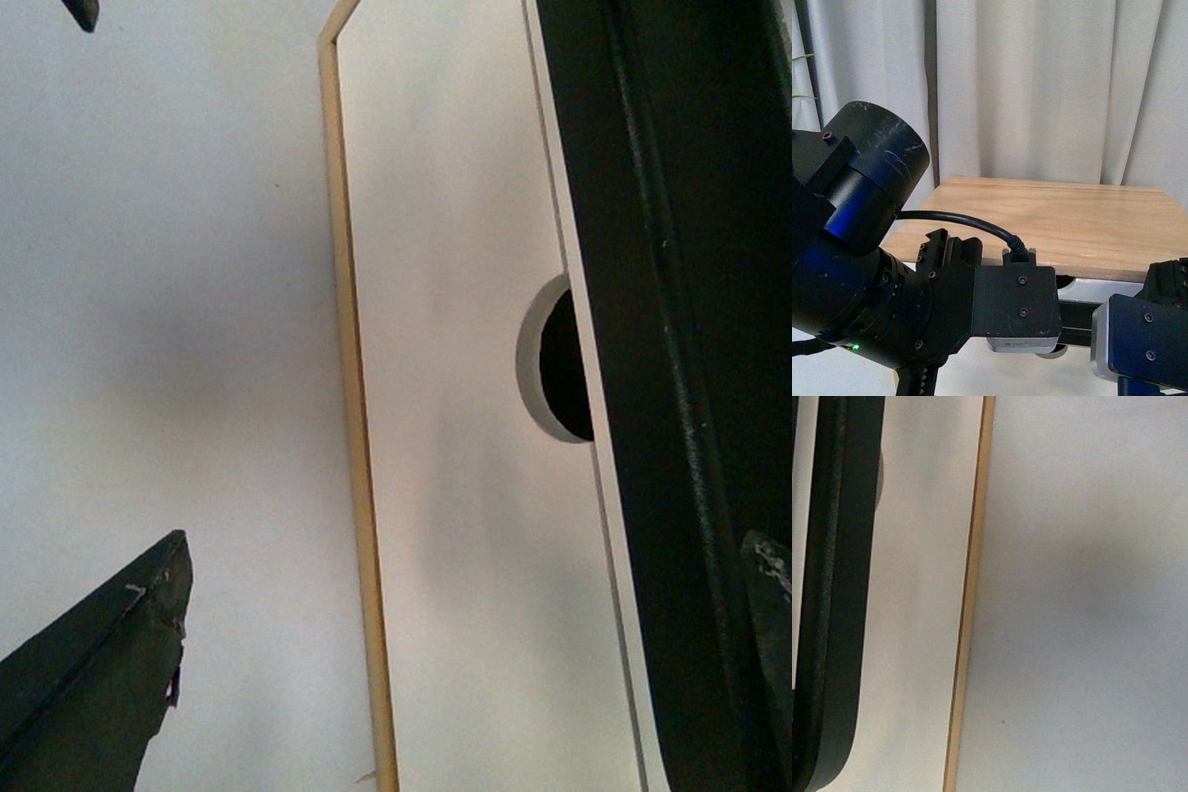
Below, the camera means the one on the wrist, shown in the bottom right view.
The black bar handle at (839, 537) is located 43 millimeters from the end effector's fingertips.
